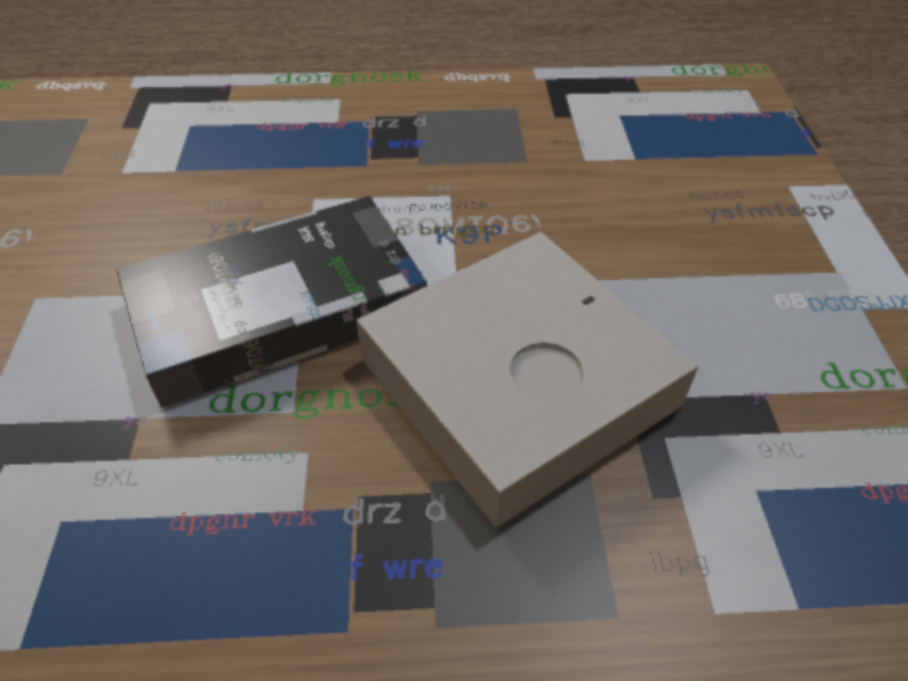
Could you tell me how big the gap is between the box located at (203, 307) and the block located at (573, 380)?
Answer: 9 mm.
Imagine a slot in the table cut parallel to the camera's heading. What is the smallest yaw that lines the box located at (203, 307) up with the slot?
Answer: 63 degrees.
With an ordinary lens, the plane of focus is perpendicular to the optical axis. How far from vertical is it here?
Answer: 49 degrees.
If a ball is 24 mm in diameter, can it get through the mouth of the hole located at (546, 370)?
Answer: Yes.
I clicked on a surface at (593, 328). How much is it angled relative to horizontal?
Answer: 0 degrees.
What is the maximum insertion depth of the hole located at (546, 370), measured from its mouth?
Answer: 4 mm.
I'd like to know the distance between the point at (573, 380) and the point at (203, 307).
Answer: 234 mm.
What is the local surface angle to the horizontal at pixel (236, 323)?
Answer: 0 degrees.
